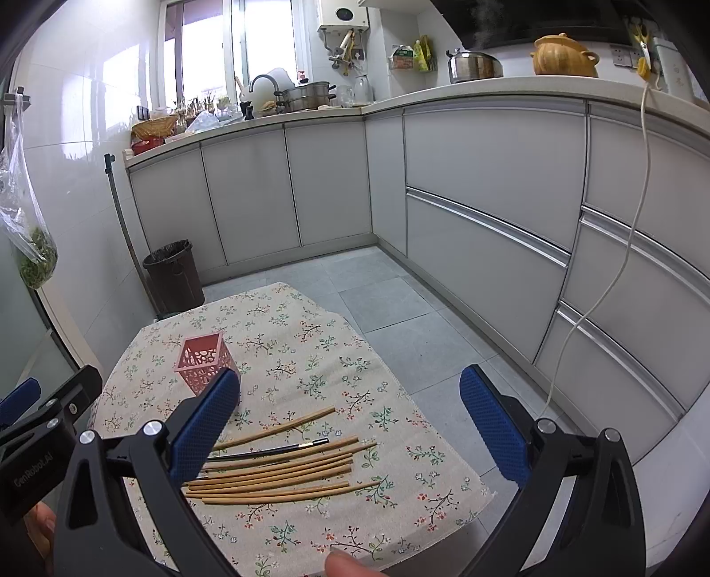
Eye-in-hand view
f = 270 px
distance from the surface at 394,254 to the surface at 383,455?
about 46 inches
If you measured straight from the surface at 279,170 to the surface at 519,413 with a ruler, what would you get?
about 53 inches
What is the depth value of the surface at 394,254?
about 54 inches
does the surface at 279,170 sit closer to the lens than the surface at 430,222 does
no
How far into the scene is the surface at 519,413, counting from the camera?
about 3 inches
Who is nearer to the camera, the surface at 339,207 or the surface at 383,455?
the surface at 383,455
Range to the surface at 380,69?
about 51 inches
